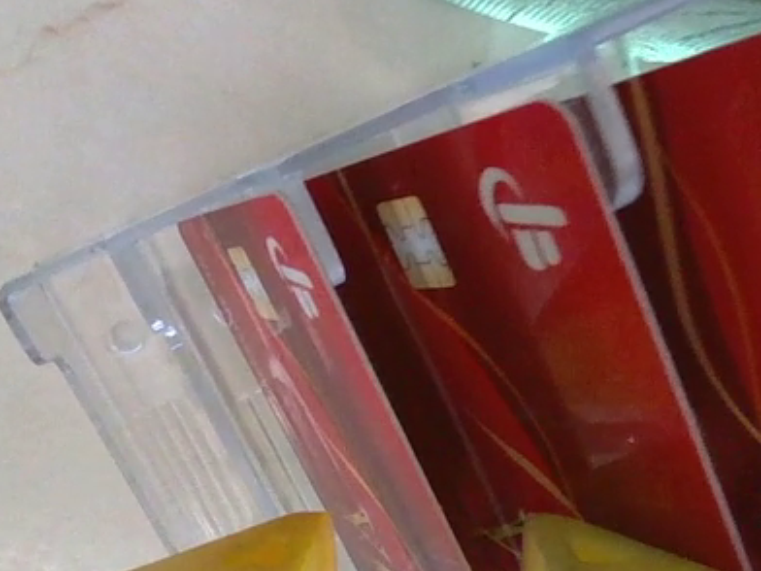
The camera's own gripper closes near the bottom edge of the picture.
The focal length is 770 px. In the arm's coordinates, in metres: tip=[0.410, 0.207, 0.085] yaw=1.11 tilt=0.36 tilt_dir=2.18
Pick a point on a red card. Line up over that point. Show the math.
Red card: at (253, 255)
Where the gripper would land: (420, 521)
Gap right in the picture ≈ -0.020 m
Gap up in the picture ≈ 0.036 m
Picture right, in the arm's axes = (cos(yaw), sin(yaw)) = (cos(1.11), sin(1.11)) = (0.445, 0.896)
Picture up, in the arm's axes = (-sin(yaw), cos(yaw)) = (-0.896, 0.445)
Move = gap right × picture right + gap up × picture up = -0.020 × (0.445, 0.896) + 0.036 × (-0.896, 0.445) = (-0.041, -0.002) m
Goal = tip + move = (0.410, 0.207) + (-0.041, -0.002) = (0.369, 0.205) m
Length of the move = √((-0.041)² + (-0.002)²) = 0.041 m
Lined up already (within 0.02 m)? 0.041 ≥ 0.02, so no
